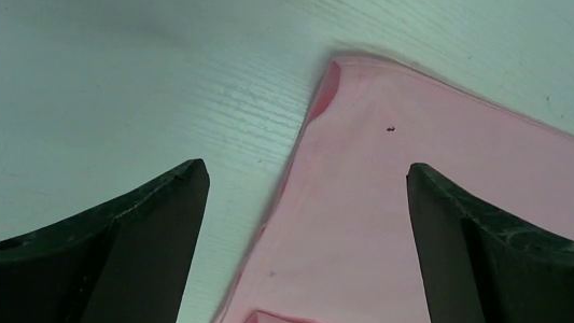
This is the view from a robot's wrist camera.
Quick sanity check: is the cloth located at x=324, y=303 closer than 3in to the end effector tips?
nope

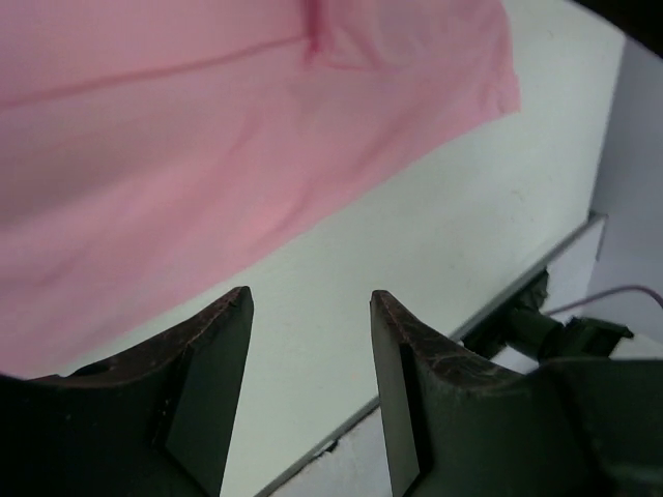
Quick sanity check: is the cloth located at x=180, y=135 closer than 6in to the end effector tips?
yep

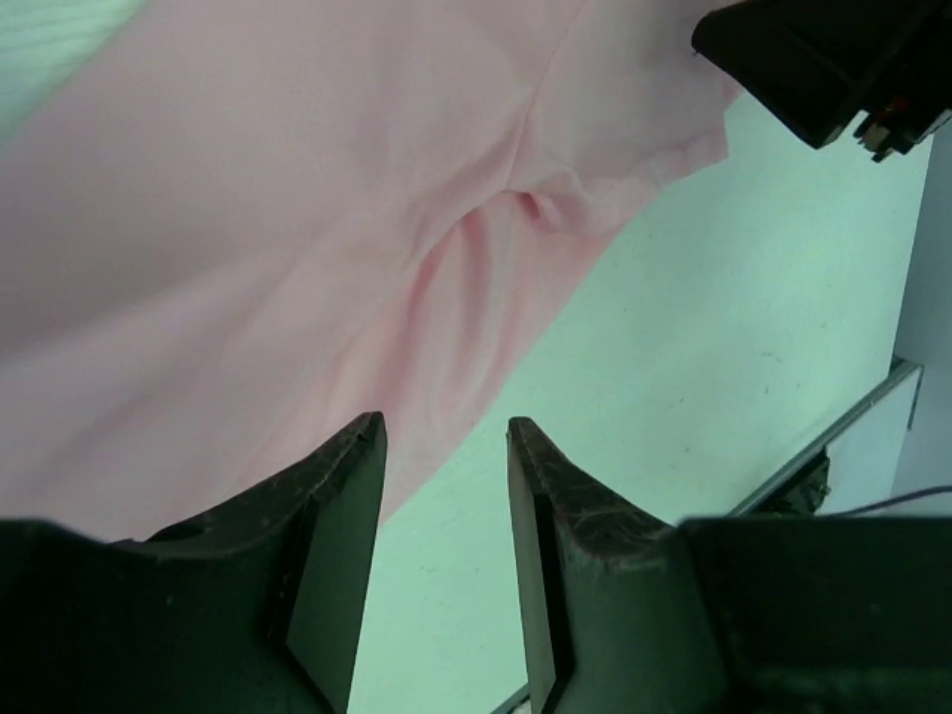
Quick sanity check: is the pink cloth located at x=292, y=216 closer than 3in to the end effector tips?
nope

